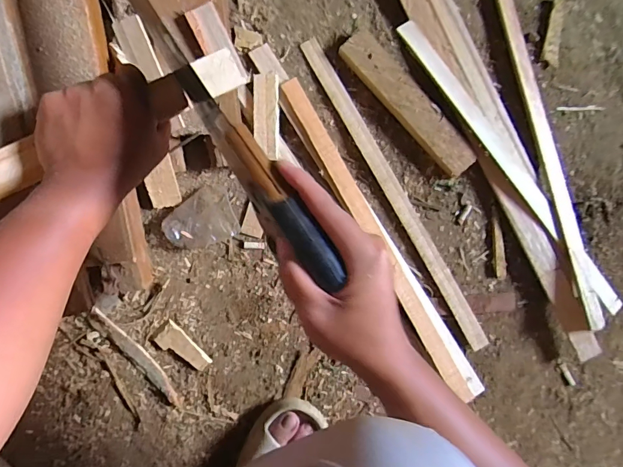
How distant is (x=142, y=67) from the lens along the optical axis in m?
0.47

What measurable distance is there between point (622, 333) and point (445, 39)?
53.6cm

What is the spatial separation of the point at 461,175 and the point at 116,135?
1.532 feet

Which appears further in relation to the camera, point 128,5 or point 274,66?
point 274,66

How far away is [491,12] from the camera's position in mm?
606

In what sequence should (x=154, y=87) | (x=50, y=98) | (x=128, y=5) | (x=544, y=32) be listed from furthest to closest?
(x=544, y=32) → (x=128, y=5) → (x=154, y=87) → (x=50, y=98)

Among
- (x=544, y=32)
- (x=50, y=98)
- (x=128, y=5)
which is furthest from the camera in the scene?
(x=544, y=32)

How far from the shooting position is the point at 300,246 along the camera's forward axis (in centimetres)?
28.1

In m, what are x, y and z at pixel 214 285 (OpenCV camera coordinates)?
(-0.140, 0.075, 0.559)

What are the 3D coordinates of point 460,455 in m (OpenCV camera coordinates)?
(0.088, 0.131, 0.230)

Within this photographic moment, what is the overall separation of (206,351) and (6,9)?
1.435 feet

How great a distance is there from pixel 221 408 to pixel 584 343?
0.54m

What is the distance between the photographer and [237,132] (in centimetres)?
29.1

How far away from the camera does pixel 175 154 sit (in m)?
0.52

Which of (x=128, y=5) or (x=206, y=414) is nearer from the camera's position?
(x=128, y=5)

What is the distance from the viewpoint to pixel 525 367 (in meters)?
0.61

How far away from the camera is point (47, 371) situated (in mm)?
534

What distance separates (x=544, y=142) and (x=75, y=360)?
0.74m

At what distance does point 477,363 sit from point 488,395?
5.8 cm

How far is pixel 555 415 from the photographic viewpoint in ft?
1.98

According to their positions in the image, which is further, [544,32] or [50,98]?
[544,32]

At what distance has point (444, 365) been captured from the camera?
562 millimetres

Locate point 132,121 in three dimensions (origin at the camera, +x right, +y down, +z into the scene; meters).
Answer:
(-0.160, -0.101, 0.349)
